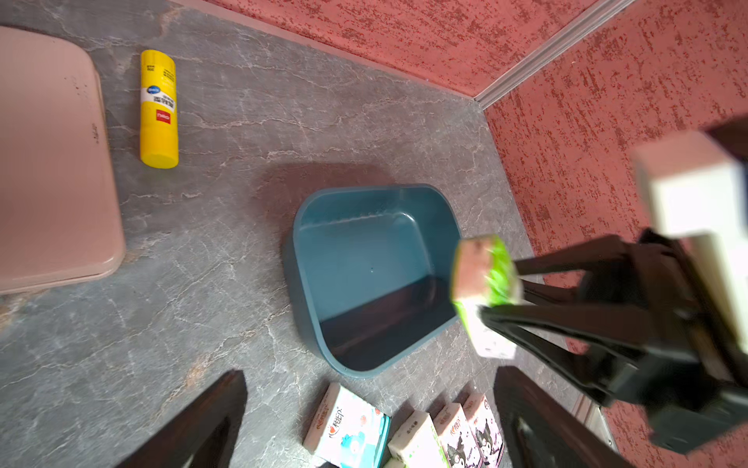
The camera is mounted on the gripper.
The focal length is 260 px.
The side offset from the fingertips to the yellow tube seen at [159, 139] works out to 0.173 m to the left.
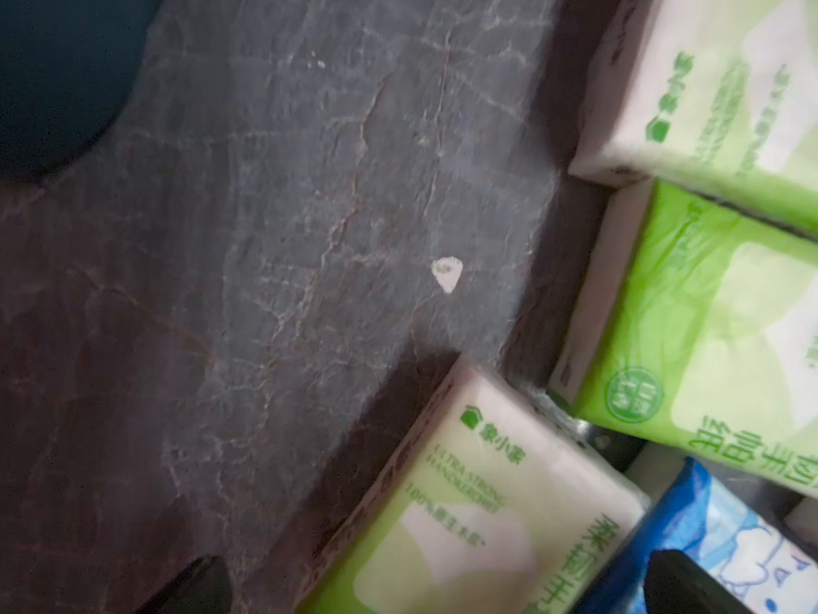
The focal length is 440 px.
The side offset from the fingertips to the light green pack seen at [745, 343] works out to 0.066 m to the right.
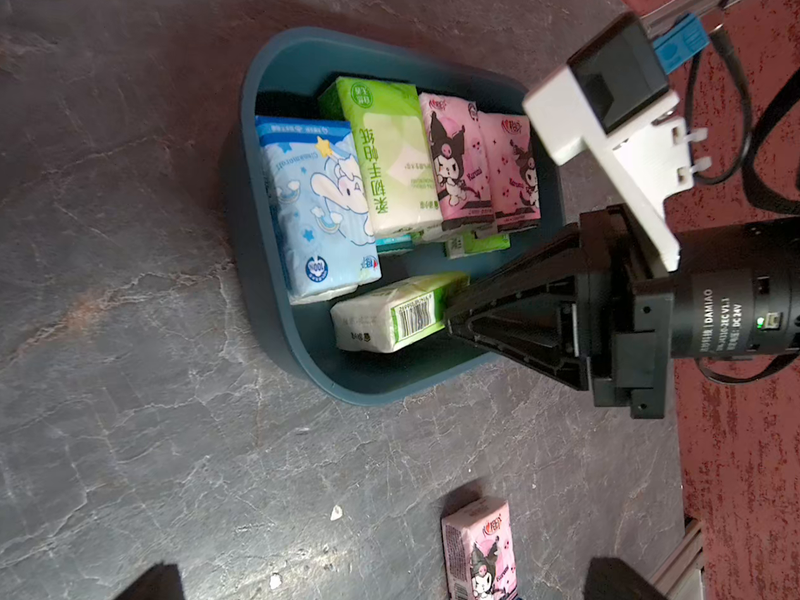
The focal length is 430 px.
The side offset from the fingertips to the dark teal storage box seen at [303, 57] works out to 0.038 m to the left.
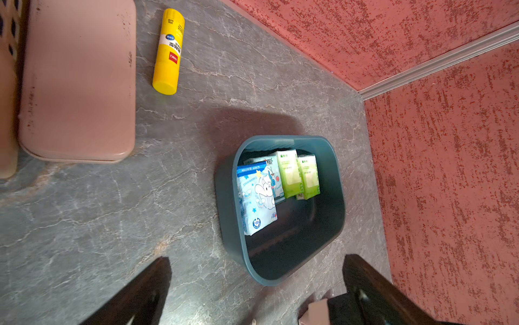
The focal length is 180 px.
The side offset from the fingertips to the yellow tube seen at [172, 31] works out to 0.101 m to the left.
